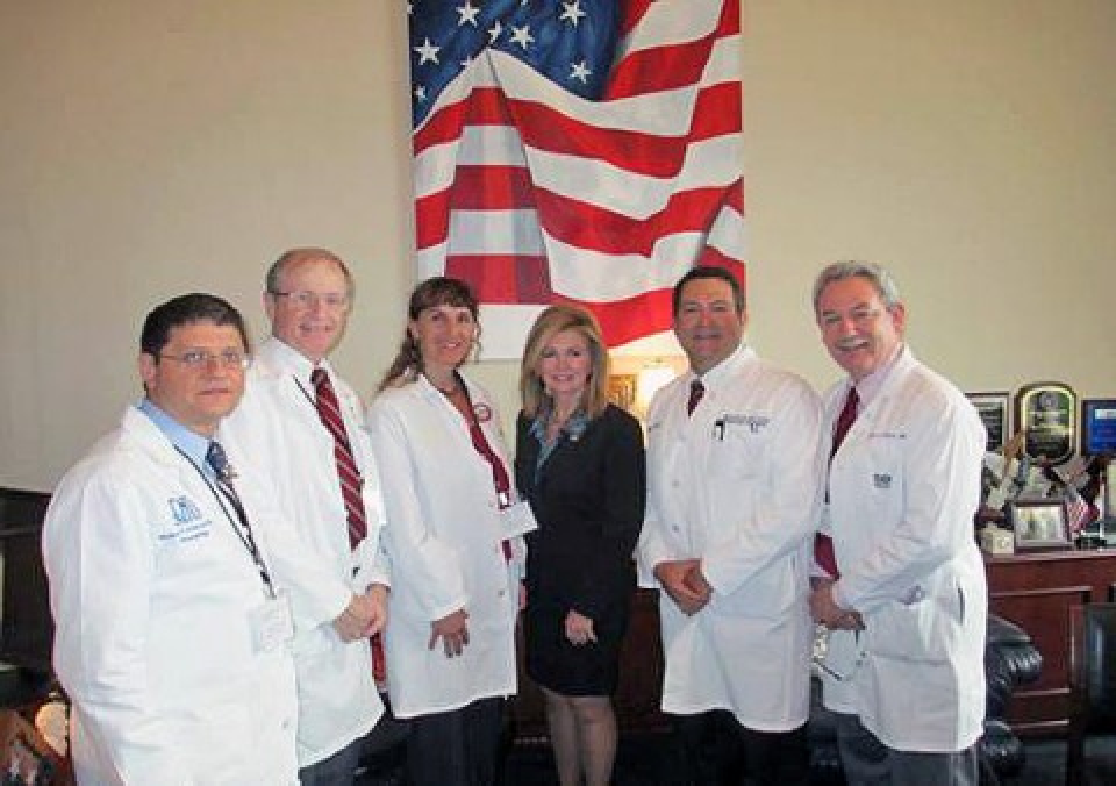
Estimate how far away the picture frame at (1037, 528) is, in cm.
346.1
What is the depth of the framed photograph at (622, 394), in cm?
370.9
